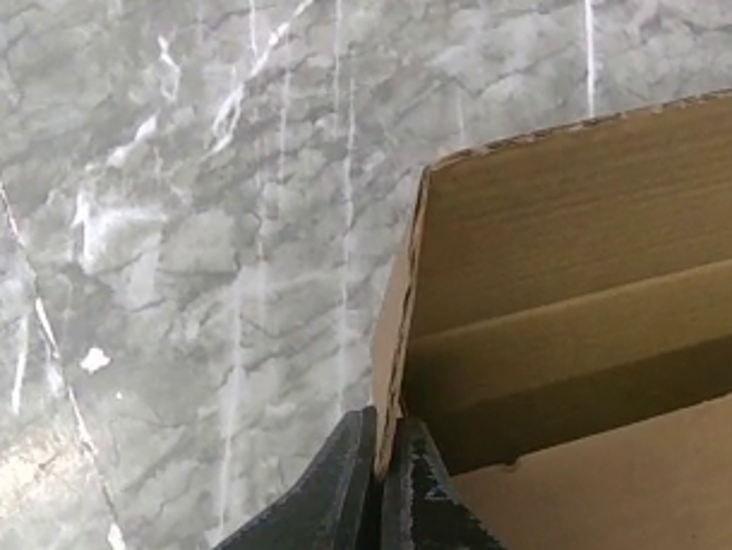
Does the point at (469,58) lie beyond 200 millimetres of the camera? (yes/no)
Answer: yes
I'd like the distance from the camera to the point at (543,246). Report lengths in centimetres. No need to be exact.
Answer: ~14 centimetres
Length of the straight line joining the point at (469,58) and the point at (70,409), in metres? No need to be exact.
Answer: ~0.15 metres
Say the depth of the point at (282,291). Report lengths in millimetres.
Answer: ~261 millimetres
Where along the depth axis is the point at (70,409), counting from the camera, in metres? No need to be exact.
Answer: ~0.24 metres
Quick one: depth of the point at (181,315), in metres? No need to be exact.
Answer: ~0.25 metres
